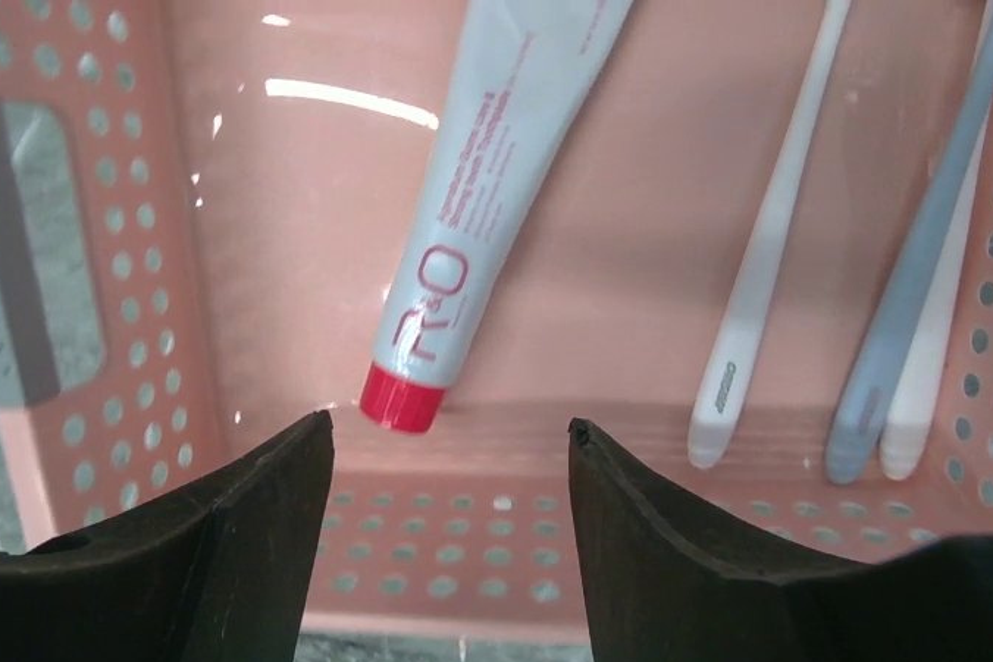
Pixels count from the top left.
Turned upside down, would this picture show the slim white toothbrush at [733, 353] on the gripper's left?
Yes.

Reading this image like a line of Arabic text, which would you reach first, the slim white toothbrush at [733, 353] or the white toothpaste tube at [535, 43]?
The slim white toothbrush.

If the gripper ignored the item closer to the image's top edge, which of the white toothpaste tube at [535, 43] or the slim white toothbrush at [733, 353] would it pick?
The slim white toothbrush.

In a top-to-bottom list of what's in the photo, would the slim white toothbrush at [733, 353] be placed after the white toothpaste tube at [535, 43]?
Yes.

